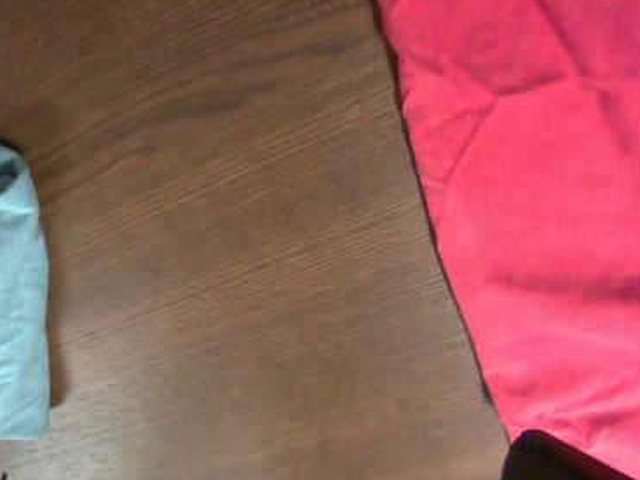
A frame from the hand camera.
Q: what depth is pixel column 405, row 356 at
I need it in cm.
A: 29.1
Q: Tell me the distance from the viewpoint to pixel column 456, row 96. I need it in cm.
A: 23.4
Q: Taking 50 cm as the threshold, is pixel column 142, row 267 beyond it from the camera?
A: no
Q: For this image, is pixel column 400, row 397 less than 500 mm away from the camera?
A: yes
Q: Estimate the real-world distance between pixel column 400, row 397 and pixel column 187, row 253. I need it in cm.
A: 13.3
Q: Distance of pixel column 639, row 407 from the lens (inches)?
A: 11.6
